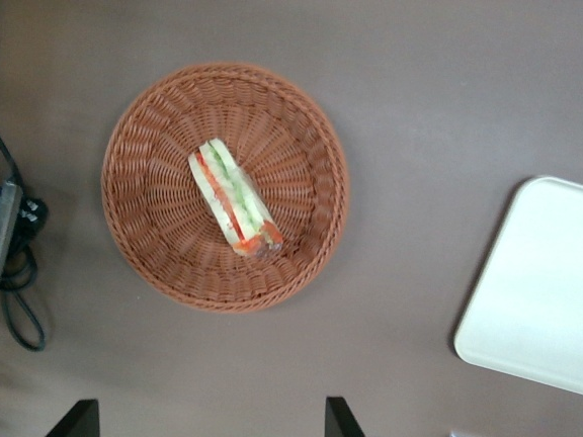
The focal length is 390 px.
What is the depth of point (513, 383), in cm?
55.5
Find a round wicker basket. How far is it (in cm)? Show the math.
Location: (159, 132)
Edges: (225, 64), (225, 312)
Size in pixels = 312 - 64 = 248 px
True size ≈ 29.3 cm
Depth = focal length × true size / size in pixels = 390 × 29.3 / 248 = 46.1 cm
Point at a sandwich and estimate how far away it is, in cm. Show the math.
Location: (234, 196)
Edges: (212, 212), (253, 189)
Size in pixels = √((253 - 212)² + (212 - 189)²) = 47 px
True size ≈ 5.2 cm
Depth = focal length × true size / size in pixels = 390 × 5.2 / 47 = 43.1 cm
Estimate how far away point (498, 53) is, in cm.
46.0
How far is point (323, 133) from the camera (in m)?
0.44
